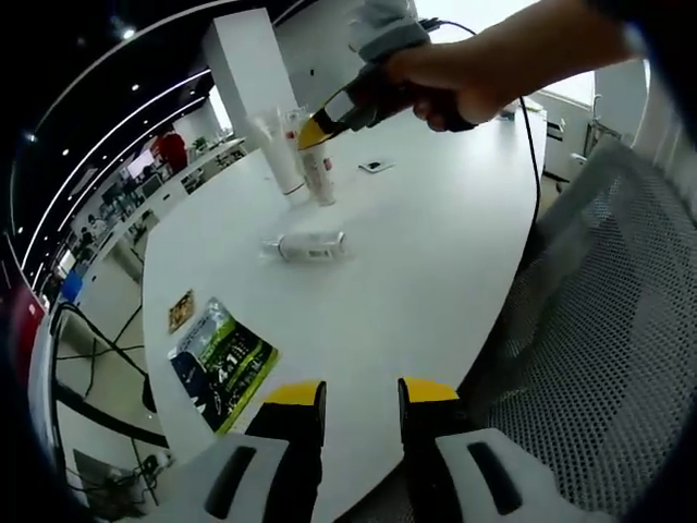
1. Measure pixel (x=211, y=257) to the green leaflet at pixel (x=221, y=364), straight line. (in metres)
It's about 0.229 m.
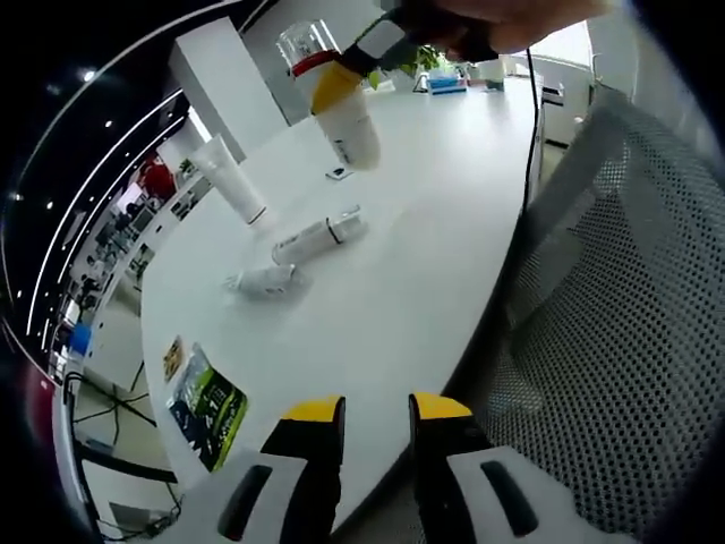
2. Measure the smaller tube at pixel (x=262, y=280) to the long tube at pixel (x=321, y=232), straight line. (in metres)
It's about 0.087 m.
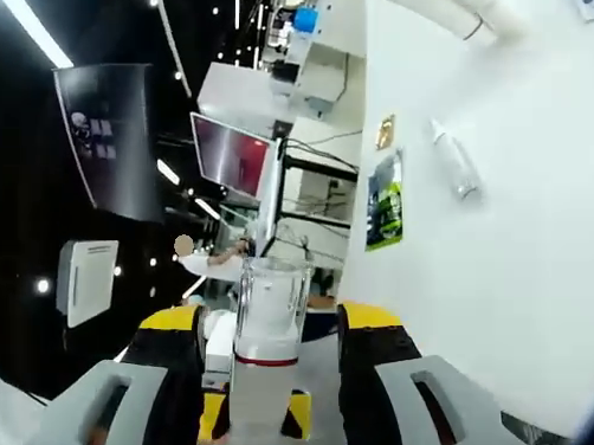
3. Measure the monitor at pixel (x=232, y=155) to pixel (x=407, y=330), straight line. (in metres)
It's about 0.620 m.
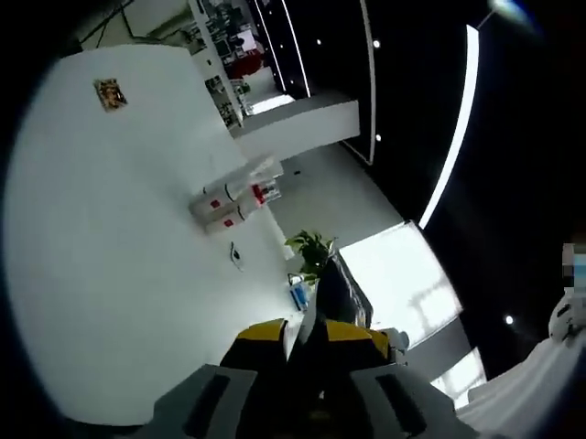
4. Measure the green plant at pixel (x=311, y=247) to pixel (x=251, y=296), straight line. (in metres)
It's about 0.820 m.
